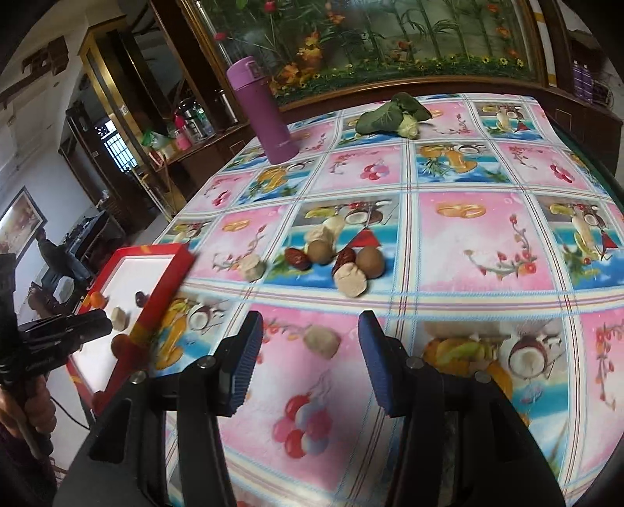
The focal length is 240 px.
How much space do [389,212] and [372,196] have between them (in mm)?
40

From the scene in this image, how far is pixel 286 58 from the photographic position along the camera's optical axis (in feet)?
3.218

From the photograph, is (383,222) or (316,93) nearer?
(383,222)

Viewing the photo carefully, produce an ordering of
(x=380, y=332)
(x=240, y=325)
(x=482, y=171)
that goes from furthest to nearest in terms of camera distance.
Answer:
1. (x=482, y=171)
2. (x=240, y=325)
3. (x=380, y=332)

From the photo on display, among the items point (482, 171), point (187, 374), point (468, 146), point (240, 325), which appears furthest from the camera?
point (468, 146)

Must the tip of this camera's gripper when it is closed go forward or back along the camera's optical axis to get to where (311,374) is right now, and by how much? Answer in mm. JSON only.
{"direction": "forward", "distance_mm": 22}

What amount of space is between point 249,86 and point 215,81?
144.0 centimetres

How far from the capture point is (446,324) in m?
0.138

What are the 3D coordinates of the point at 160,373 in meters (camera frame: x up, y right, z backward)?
(-0.121, -0.153, -0.191)

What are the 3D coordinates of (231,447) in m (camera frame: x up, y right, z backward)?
(-0.136, -0.056, -0.124)

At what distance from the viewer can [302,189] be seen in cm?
33.3

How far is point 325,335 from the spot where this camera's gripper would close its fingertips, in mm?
29

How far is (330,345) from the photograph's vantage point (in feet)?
0.491

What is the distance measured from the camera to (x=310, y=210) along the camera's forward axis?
0.286 metres

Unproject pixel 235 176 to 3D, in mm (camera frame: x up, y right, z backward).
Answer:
(177, -160, -487)

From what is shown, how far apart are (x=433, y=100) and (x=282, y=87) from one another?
42.59 inches

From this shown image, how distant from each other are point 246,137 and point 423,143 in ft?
4.394

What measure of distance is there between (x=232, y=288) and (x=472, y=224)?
0.811 ft

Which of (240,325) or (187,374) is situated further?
(240,325)

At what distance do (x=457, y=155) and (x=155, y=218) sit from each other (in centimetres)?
408.2

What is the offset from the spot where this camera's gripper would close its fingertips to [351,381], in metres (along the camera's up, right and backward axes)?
(-0.043, 0.026, -0.009)

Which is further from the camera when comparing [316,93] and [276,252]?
[316,93]

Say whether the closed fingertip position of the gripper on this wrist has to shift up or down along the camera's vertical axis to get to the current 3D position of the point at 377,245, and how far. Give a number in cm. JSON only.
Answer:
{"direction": "up", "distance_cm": 4.7}

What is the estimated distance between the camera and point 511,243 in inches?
6.00

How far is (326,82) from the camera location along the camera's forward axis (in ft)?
3.413

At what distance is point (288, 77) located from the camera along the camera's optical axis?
1049mm

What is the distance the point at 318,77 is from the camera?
1037 millimetres
